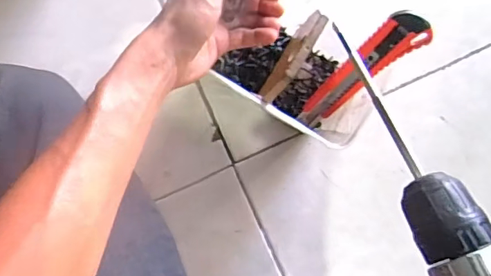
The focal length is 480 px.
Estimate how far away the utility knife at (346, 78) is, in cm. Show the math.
Edge pixels: (298, 117), (427, 21)
Real span across the view ≈ 15.4 cm
Span in the image = √((427 - 298)² + (117 - 21)²) = 161 px
Depth = focal length · real span / span in the image = 480 · 15.4 / 161 = 45.9 cm
